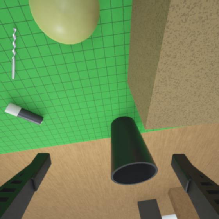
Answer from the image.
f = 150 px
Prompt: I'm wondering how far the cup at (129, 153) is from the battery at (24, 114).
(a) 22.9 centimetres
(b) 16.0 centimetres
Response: (b) 16.0 centimetres

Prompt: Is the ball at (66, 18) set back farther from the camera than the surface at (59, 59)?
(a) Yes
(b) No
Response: (b) No

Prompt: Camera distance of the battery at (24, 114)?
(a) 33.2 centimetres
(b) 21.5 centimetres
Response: (b) 21.5 centimetres

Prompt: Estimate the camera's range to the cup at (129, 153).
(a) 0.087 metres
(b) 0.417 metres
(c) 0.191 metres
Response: (c) 0.191 metres

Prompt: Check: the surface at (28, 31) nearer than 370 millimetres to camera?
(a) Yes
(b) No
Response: (a) Yes

